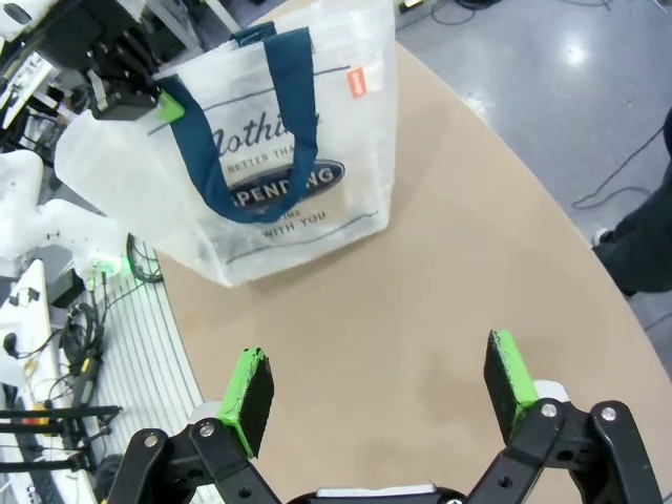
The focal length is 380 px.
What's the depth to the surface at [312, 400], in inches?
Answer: It's about 19.8 inches away.
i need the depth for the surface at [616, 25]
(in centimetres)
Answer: Estimated at 127.0 centimetres.
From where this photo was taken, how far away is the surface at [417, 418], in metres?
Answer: Depth: 0.455 metres.
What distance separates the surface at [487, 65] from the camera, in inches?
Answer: I'd estimate 56.2 inches.
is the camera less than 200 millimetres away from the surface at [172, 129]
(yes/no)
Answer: No.
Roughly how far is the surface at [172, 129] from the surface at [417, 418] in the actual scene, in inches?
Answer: Around 17.3 inches.
